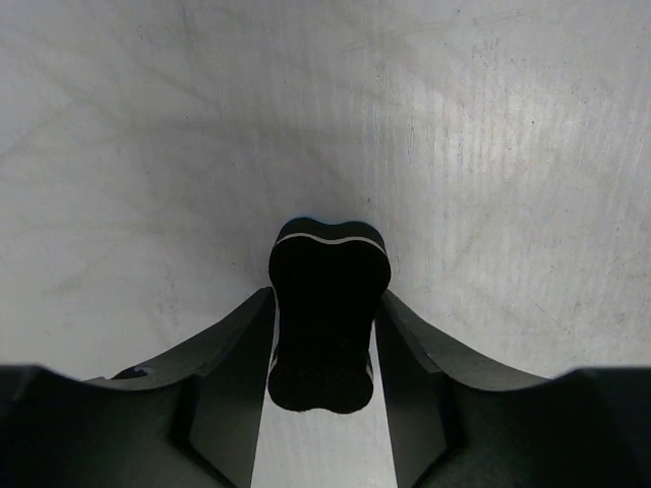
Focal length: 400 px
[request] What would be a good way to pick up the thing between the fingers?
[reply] Squeeze it gently at its narrow middle
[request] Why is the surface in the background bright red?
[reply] It isn't red; it's pale grey
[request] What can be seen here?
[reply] A dark waisted object, two gripper fingers, a scuffed pale surface
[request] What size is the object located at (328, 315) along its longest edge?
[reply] 6.8 cm
